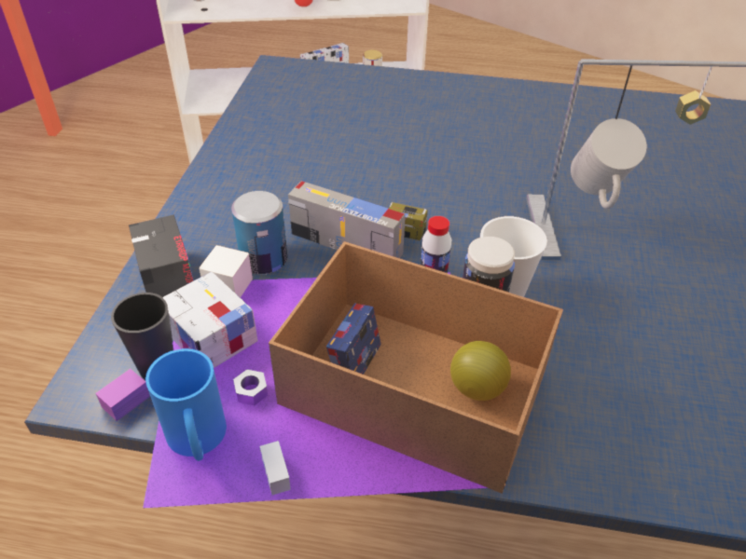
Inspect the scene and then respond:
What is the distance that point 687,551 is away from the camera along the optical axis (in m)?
1.55

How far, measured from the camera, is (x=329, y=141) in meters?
1.33

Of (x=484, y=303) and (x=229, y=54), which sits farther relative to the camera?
(x=229, y=54)

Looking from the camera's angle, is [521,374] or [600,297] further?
[600,297]

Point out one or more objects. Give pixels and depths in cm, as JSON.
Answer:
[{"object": "box", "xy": [344, 220], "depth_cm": 105.2}]

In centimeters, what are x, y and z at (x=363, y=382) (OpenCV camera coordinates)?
(-1.1, 11.6, 77.4)

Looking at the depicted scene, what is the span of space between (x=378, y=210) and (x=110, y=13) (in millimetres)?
2566

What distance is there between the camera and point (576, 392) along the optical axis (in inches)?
35.68

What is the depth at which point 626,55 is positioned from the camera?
126.55 inches

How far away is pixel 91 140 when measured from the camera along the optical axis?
2.73 m

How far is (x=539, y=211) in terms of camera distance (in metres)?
1.17

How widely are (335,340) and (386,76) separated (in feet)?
2.76

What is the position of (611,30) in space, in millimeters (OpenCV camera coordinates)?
(1104, -1156, 3194)

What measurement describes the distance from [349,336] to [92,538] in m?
1.05

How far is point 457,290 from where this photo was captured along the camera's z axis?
898 mm

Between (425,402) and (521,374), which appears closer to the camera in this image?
(425,402)

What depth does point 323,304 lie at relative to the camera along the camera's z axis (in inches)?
36.26

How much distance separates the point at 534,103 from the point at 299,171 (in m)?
0.54
